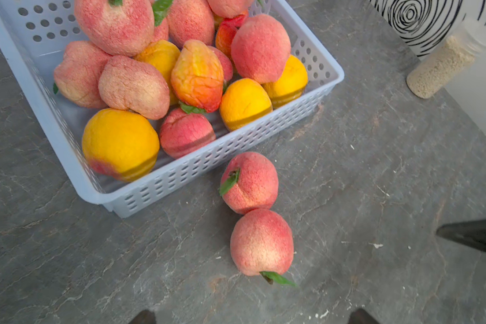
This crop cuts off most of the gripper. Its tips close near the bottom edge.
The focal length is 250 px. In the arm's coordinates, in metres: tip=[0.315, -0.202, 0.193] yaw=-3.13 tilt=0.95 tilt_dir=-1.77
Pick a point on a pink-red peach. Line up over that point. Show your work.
Pink-red peach: at (262, 235)
Going straight down, the gripper lands at: (201, 311)
Gap right in the picture ≈ 0.046 m
Gap up in the picture ≈ 0.061 m
Picture right, in the arm's axes = (cos(yaw), sin(yaw)) = (cos(-3.13), sin(-3.13)) = (-1.000, -0.012)
Picture up, in the arm's axes = (-sin(yaw), cos(yaw)) = (0.012, -1.000)
Move = gap right × picture right + gap up × picture up = 0.046 × (-1.000, -0.012) + 0.061 × (0.012, -1.000) = (-0.045, -0.062) m
Target = tip + move = (0.315, -0.202) + (-0.045, -0.062) = (0.270, -0.264) m
Distance to move = √((-0.045)² + (-0.062)²) = 0.077 m
Lined up already (within 0.02 m)? 0.077 ≥ 0.02, so no
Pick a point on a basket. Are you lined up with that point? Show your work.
Basket: at (25, 5)
Going straight down, the gripper lands at: (201, 311)
Gap right in the picture ≈ -0.222 m
Gap up in the picture ≈ 0.284 m
Picture right, in the arm's axes = (cos(yaw), sin(yaw)) = (cos(-3.13), sin(-3.13)) = (-1.000, -0.012)
Picture up, in the arm's axes = (-sin(yaw), cos(yaw)) = (0.012, -1.000)
Move = gap right × picture right + gap up × picture up = -0.222 × (-1.000, -0.012) + 0.284 × (0.012, -1.000) = (0.225, -0.281) m
Target = tip + move = (0.315, -0.202) + (0.225, -0.281) = (0.540, -0.483) m
Distance to move = √(0.225² + (-0.281)²) = 0.360 m
Lined up (within 0.02 m)? 0.360 ≥ 0.02, so no
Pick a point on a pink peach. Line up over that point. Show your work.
Pink peach: at (76, 73)
Going straight down, the gripper lands at: (201, 311)
Gap right in the picture ≈ -0.153 m
Gap up in the picture ≈ 0.210 m
Picture right, in the arm's axes = (cos(yaw), sin(yaw)) = (cos(-3.13), sin(-3.13)) = (-1.000, -0.012)
Picture up, in the arm's axes = (-sin(yaw), cos(yaw)) = (0.012, -1.000)
Move = gap right × picture right + gap up × picture up = -0.153 × (-1.000, -0.012) + 0.210 × (0.012, -1.000) = (0.156, -0.208) m
Target = tip + move = (0.315, -0.202) + (0.156, -0.208) = (0.471, -0.410) m
Distance to move = √(0.156² + (-0.208)²) = 0.260 m
Lined up already (within 0.02 m)? 0.260 ≥ 0.02, so no
